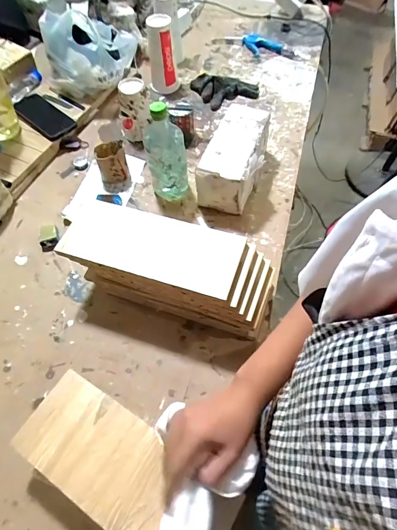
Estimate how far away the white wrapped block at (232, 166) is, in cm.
77.1
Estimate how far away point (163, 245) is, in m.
0.572
